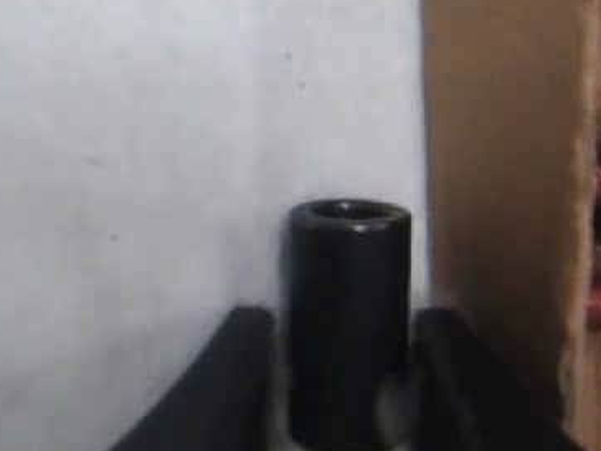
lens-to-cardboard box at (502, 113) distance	10.3cm
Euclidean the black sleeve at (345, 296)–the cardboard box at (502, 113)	3.1cm
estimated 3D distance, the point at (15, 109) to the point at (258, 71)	3.2cm
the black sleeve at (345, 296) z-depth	10.6cm
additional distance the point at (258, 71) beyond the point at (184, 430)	2.6cm
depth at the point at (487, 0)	10.0cm
